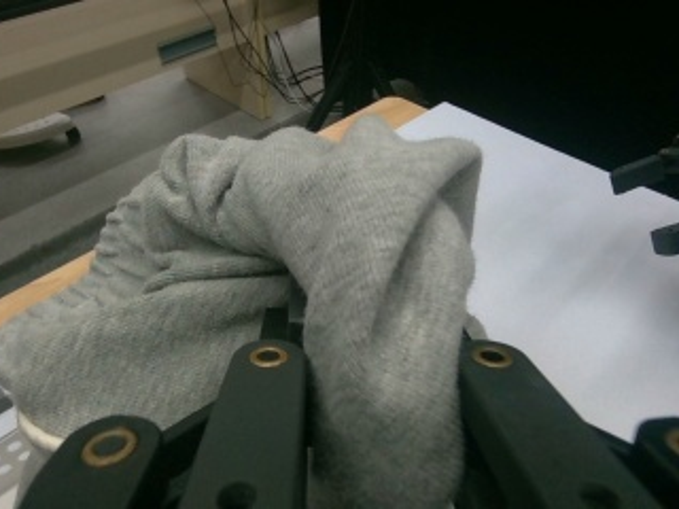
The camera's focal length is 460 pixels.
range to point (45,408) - 102mm.
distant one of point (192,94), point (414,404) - Point (192,94).
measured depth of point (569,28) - 1128mm.
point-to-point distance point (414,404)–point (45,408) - 86mm.
